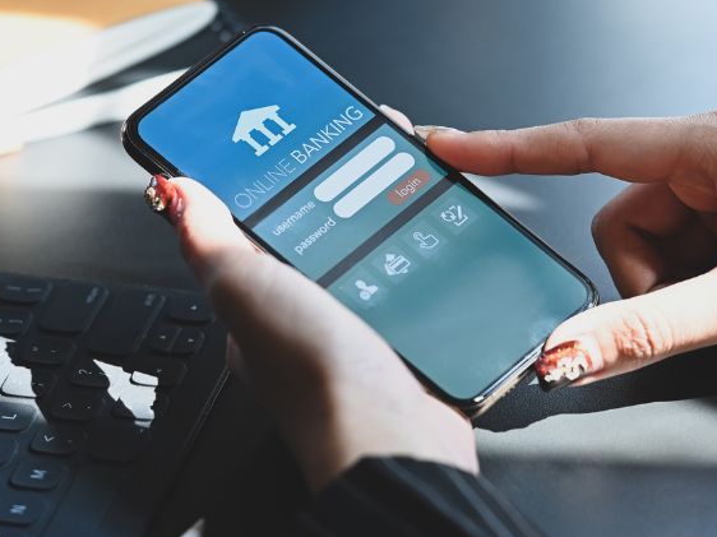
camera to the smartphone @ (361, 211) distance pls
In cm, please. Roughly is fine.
66

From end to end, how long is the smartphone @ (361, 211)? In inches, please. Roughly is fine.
6

